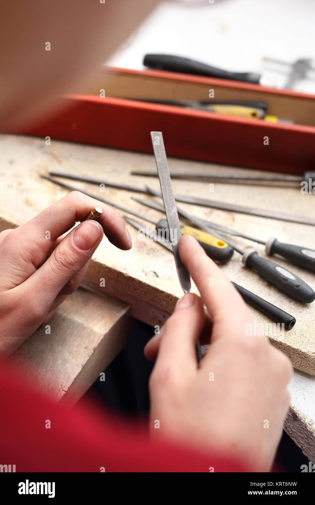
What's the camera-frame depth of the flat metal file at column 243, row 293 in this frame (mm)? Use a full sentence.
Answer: In this image, the depth of the flat metal file at column 243, row 293 is roughly 393 mm.
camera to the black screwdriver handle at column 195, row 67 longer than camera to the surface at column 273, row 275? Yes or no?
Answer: yes
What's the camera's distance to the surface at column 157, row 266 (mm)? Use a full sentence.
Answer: Seen from the camera, the surface at column 157, row 266 lies at a depth of 425 mm.
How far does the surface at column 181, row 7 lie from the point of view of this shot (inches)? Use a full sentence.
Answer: The surface at column 181, row 7 lies at roughly 33.5 in from the camera.
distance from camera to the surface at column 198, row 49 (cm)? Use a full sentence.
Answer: Seen from the camera, the surface at column 198, row 49 lies at a depth of 77.0 cm.
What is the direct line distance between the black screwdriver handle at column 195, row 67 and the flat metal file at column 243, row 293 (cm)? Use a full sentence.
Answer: The distance of the black screwdriver handle at column 195, row 67 from the flat metal file at column 243, row 293 is about 35.8 cm.
